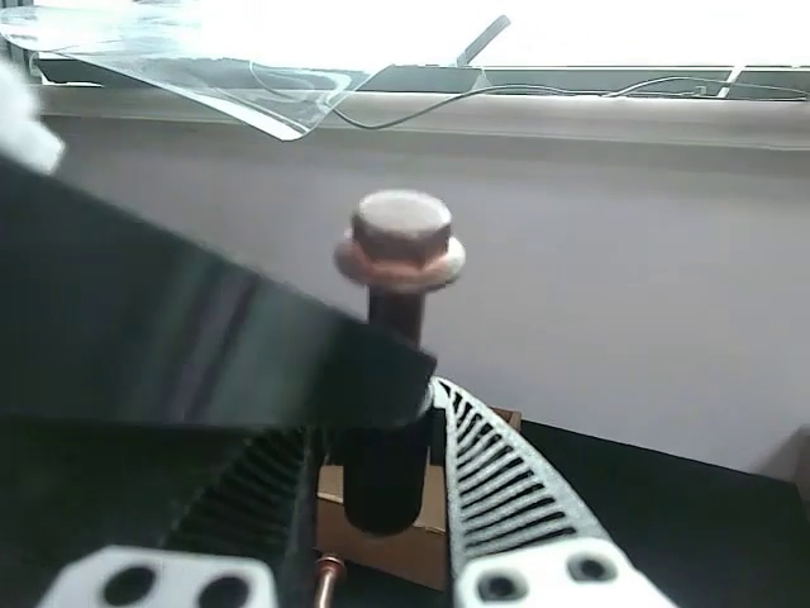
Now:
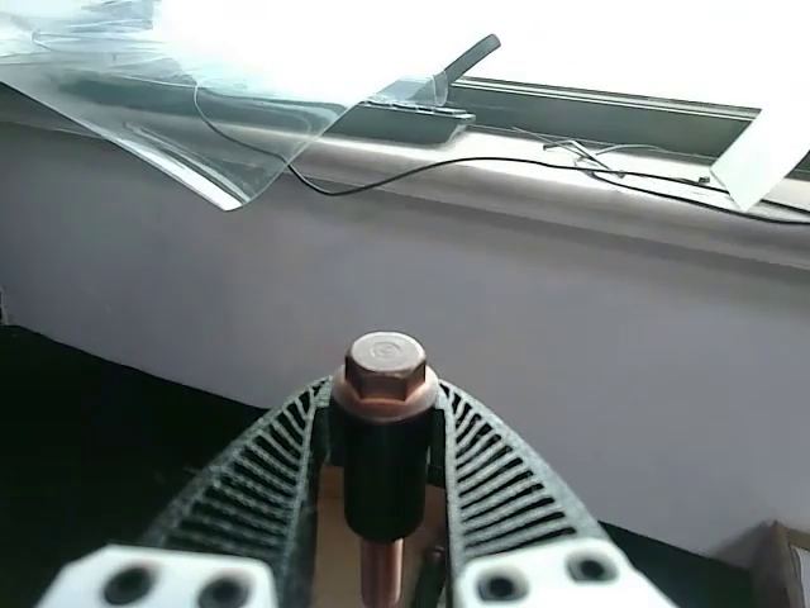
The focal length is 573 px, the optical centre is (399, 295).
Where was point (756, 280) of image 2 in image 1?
[762, 175]
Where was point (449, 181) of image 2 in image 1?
[475, 111]
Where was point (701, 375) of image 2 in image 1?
[721, 278]
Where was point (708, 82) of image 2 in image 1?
[708, 48]
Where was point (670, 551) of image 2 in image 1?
[708, 471]
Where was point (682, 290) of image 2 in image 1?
[695, 195]
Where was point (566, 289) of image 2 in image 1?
[586, 210]
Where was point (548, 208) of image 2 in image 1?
[563, 125]
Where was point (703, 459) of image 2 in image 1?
[731, 366]
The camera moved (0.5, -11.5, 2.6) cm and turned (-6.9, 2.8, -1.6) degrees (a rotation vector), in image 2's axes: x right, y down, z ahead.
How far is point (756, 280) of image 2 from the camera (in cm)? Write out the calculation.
In image 1: (762, 175)
Lens distortion: small
Corrected for the turn = (762, 175) rotated by (6.9, -2.8, 1.6) degrees = (739, 115)
Disparity in y = 115 - 280 = -165 px
Pixels from centre = 115 - 295 = -180 px
Depth = (focal length · move down - pixels from centre · move ahead) / disparity = (573 · (-11.5) - (-180) · 2.6) / (-165) = (-6589.5 - (-468)) / (-165) = -6121.5 / (-165) = 37.1 cm
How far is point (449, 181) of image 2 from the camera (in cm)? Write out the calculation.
In image 1: (475, 111)
Lens distortion: small
Corrected for the turn = (475, 111) rotated by (6.9, -2.8, 1.6) degrees = (456, 35)
Disparity in y = 35 - 181 = -146 px
Pixels from centre = 35 - 295 = -260 px
Depth = (focal length · move down - pixels from centre · move ahead) / disparity = (573 · (-11.5) - (-260) · 2.6) / (-146) = (-6589.5 - (-676)) / (-146) = -5913.5 / (-146) = 40.5 cm
